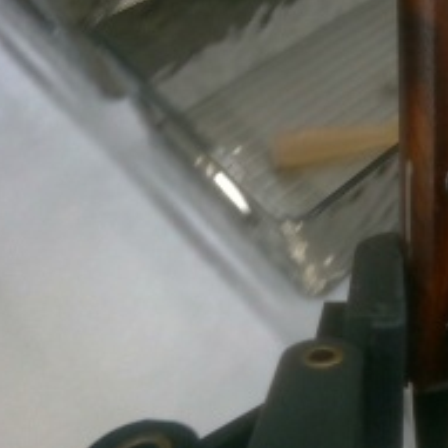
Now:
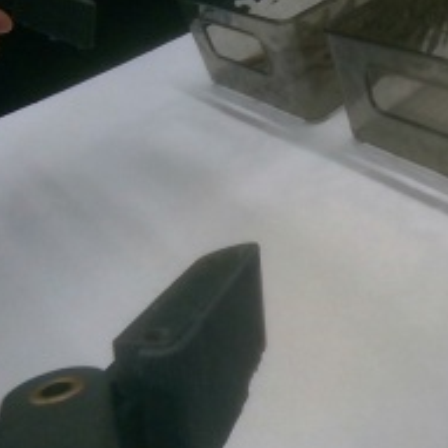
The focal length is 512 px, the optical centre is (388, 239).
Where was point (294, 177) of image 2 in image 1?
[68, 182]
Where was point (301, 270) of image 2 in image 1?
[43, 329]
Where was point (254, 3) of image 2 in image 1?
out of view
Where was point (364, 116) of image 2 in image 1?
[152, 127]
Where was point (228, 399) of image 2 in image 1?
on the gripper
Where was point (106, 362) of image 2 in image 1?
out of view
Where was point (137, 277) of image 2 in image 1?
out of view
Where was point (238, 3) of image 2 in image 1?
out of view
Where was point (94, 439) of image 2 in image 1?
on the gripper
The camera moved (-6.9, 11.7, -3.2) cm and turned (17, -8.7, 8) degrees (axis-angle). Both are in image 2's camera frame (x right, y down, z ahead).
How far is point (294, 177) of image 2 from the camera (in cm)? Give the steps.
Match in image 1: (68, 182)
Lens distortion: small
Without the rotation = (68, 182) rotated by (-17, 8.7, -8) degrees = (168, 371)
Parallax in y = 371 − 177 = 194 px
Pixels from centre = 371 − 239 = 132 px
Depth = (focal length × move down − pixels from centre × move ahead) / parallax = (512 × 11.7 − 132 × (-3.2)) / 194 = (5990.4 − (-422.4)) / 194 = 6412.8 / 194 = 33.1 cm
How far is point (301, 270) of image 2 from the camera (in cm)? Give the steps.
Match in image 1: (43, 329)
Lens distortion: small
Without the rotation = (43, 329) rotated by (-17, 8.7, -8) degrees = (142, 529)
Parallax in y = 529 − 270 = 259 px
Pixels from centre = 529 − 239 = 290 px
Depth = (focal length × move down − pixels from centre × move ahead) / parallax = (512 × 11.7 − 290 × (-3.2)) / 259 = (5990.4 − (-928)) / 259 = 6918.4 / 259 = 26.7 cm
